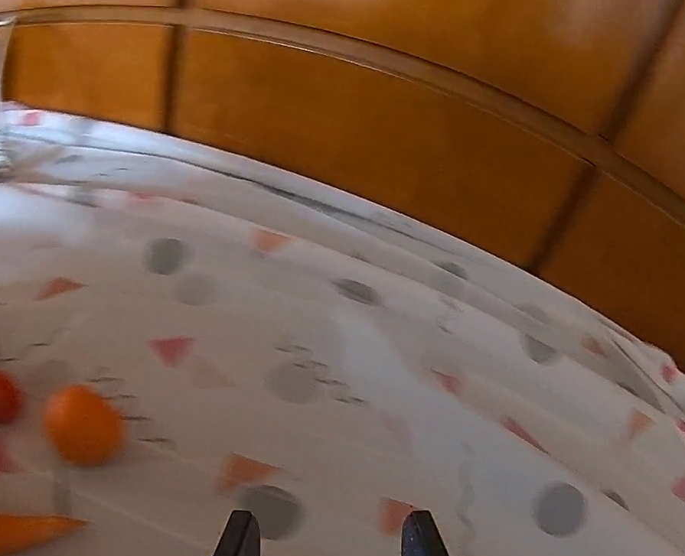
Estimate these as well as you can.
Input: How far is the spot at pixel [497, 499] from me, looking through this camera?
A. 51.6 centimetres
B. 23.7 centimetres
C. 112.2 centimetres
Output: B
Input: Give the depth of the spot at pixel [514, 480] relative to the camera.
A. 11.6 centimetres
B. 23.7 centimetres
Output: B
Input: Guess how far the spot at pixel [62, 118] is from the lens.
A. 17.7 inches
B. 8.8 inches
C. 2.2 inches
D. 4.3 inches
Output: A
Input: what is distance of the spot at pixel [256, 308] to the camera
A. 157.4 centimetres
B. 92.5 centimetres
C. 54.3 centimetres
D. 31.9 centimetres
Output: D
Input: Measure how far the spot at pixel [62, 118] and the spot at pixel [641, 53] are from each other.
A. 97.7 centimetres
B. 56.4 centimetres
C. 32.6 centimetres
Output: B
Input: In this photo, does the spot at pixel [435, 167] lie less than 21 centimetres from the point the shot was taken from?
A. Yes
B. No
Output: B
